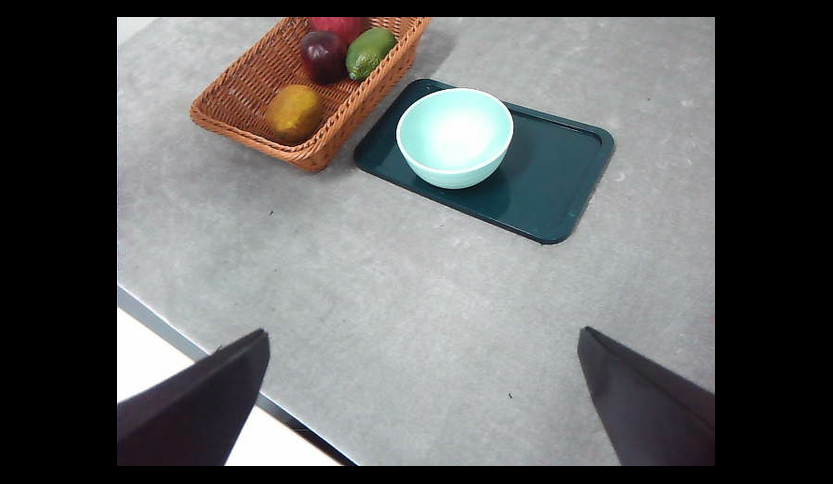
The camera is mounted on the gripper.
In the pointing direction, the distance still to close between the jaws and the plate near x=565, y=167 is 354 mm.
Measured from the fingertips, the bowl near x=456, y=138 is 392 mm away.
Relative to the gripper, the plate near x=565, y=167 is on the right.
